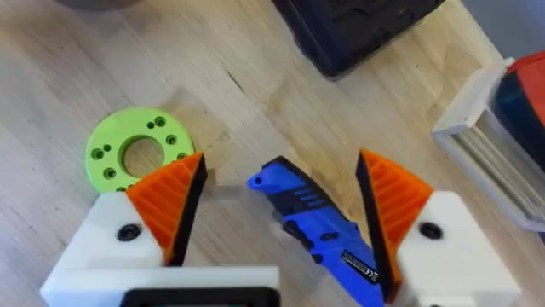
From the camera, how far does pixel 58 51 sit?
0.281 meters

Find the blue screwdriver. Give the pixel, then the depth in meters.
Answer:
(319,225), 0.286 meters

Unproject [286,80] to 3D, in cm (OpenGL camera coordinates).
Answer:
(1.1, 7.4, -33.6)

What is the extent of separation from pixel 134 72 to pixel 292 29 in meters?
0.168

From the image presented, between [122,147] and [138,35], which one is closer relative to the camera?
[122,147]

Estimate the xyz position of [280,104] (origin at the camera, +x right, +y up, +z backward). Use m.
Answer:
(0.005, 0.047, -0.331)

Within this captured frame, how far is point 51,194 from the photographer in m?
0.267

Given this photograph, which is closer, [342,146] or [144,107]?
[144,107]

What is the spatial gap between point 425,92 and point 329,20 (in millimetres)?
169

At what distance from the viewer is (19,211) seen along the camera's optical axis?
26.0 centimetres

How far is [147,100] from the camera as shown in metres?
0.296

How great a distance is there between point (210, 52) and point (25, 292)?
0.868 ft

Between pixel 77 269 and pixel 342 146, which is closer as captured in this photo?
pixel 77 269

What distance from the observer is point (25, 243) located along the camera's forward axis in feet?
0.849

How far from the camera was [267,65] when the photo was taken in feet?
1.090

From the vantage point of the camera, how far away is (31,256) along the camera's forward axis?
25.9 centimetres

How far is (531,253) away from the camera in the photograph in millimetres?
393

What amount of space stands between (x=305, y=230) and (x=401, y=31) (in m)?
0.225
